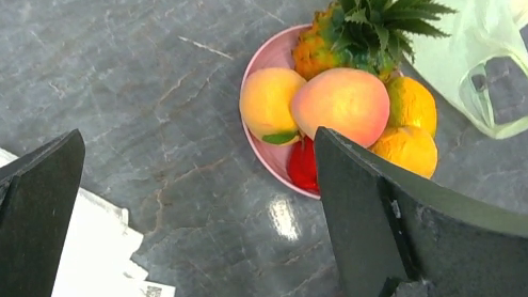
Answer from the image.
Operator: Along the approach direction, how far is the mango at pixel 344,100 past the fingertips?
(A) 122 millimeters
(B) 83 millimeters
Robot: (A) 122 millimeters
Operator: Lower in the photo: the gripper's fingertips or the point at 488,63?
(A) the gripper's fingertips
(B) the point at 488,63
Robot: (A) the gripper's fingertips
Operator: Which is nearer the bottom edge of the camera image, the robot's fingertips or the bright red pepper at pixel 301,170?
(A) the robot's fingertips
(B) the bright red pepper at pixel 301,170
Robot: (B) the bright red pepper at pixel 301,170
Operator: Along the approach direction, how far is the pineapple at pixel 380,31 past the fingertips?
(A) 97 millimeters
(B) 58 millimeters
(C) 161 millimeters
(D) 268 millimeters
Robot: (C) 161 millimeters
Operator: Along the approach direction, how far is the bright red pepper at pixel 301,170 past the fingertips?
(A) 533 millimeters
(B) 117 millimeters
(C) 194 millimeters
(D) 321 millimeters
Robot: (B) 117 millimeters
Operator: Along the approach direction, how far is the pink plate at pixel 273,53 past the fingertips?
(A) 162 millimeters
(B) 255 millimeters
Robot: (B) 255 millimeters
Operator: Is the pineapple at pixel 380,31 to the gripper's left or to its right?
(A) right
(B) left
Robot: (A) right
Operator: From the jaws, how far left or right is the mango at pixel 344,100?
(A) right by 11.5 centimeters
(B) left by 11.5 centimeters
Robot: (A) right by 11.5 centimeters
